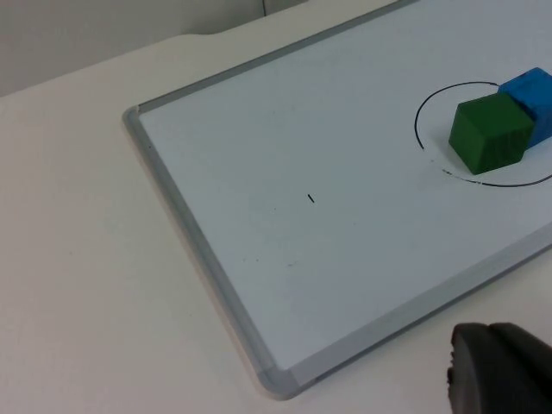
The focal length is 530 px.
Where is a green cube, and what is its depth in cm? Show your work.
Pixel: (492, 133)
Edges: (482, 98), (501, 166)
Size in pixels = sqrt((501 - 482)**2 + (166 - 98)**2) = 71 px
Physical size ~ 6.6 cm
Distance from the camera = focal length * physical size / size in pixels = 530 * 6.6 / 71 = 49.3 cm
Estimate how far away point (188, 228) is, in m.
0.51
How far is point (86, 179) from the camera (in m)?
0.56
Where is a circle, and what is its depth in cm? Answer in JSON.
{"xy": [435, 112], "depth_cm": 57.0}
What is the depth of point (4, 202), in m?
0.56
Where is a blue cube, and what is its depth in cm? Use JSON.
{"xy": [530, 90], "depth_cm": 49.6}
